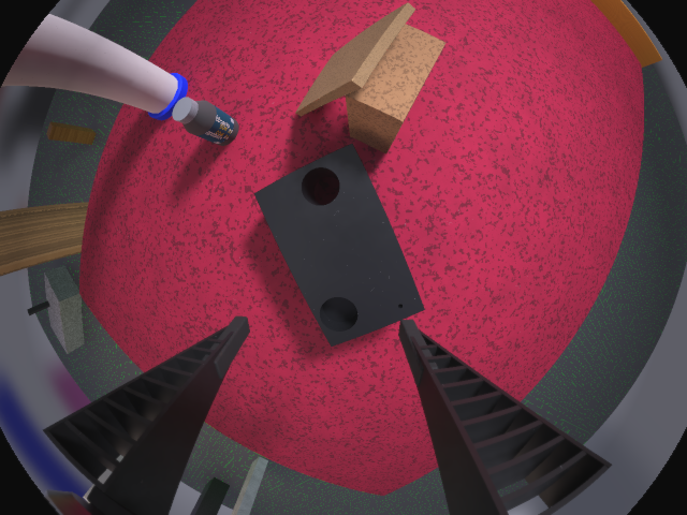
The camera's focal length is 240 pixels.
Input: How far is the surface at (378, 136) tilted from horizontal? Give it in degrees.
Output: around 90 degrees
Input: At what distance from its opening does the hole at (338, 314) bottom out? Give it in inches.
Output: around 1.0 in
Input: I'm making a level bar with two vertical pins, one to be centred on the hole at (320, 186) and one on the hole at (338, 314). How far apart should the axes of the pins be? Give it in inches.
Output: around 5.4 in
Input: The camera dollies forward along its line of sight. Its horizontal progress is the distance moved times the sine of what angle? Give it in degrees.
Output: around 12 degrees
